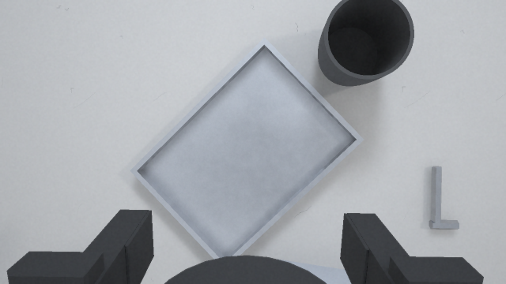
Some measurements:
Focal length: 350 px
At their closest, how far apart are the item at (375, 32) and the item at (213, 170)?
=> approximately 0.013 meters
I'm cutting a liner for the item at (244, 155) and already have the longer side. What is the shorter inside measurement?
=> approximately 0.102 meters
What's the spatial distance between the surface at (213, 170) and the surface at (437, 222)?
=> approximately 0.182 meters
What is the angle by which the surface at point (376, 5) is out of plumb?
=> approximately 1 deg
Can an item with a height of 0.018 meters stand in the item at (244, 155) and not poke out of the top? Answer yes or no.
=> no
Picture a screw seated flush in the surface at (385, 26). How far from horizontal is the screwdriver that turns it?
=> approximately 2 deg
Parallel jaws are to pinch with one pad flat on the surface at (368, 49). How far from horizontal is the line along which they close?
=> approximately 90 deg
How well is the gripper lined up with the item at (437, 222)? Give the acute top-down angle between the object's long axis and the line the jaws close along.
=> approximately 89 deg
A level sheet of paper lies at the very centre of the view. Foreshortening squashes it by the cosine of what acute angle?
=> approximately 5 deg
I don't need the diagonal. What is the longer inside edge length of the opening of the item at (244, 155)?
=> approximately 0.142 meters
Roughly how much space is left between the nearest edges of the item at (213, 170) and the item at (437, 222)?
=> approximately 0.059 meters
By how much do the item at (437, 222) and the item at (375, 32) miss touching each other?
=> approximately 0.085 meters
